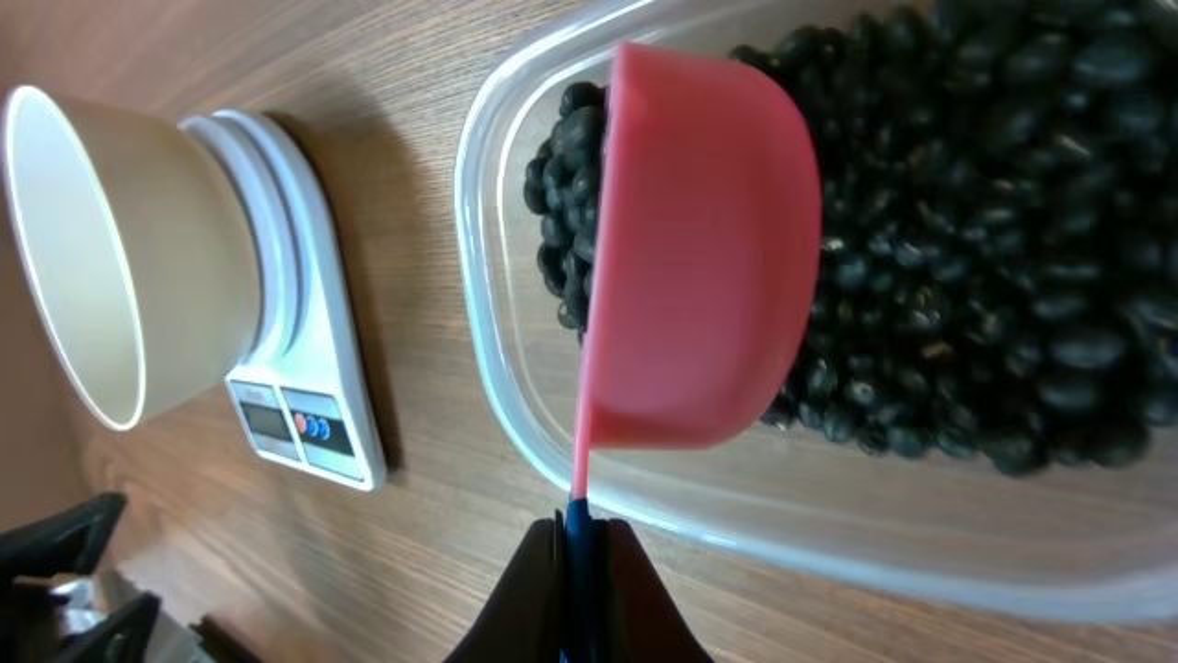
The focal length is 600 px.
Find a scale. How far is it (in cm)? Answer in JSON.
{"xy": [297, 378], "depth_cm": 34.6}
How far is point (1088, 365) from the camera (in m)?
0.110
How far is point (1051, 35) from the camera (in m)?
0.098
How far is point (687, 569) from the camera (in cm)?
23.6
